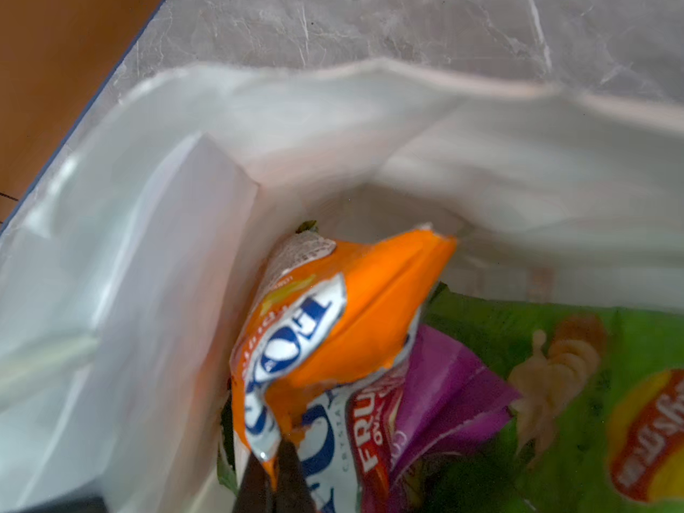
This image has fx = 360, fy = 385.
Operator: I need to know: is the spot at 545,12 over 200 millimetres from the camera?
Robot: Yes.
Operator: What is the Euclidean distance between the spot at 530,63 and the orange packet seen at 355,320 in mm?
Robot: 356 millimetres.
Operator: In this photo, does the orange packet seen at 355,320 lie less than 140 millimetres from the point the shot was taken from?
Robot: Yes.
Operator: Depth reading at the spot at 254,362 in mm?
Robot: 71 millimetres.
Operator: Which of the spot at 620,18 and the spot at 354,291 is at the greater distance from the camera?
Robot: The spot at 620,18.
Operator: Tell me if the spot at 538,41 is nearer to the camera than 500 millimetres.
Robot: Yes.
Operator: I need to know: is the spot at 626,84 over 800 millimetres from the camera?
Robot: No.
